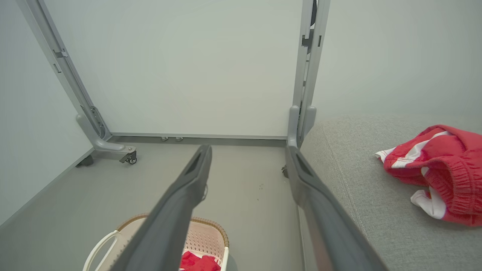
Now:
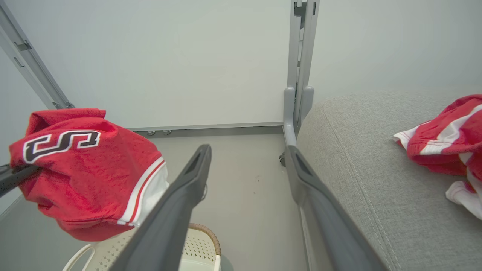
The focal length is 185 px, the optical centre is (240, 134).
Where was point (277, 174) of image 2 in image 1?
[280, 183]
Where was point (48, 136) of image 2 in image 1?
moved
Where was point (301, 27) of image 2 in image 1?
[307, 52]
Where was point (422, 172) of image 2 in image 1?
[395, 182]
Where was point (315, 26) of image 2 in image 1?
[320, 55]
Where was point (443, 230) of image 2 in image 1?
[405, 225]
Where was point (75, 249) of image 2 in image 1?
[92, 239]
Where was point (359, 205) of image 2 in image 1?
[345, 205]
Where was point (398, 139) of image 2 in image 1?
[379, 156]
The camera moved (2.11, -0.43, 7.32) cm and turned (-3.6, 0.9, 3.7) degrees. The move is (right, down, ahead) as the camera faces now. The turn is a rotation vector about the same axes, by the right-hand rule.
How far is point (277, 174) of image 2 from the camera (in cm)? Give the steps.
Match in image 1: (280, 183)
Lens distortion: small
Corrected for the turn = (280, 183) rotated by (3.6, -0.9, -3.7) degrees = (279, 168)
Parallax in y = 168 - 174 = -6 px, too small to triangulate
Estimated depth ≈ 67.0 cm
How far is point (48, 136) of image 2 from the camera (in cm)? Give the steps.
Match in image 1: it moved, so can't triangulate
Estimated depth ≈ 17.6 cm
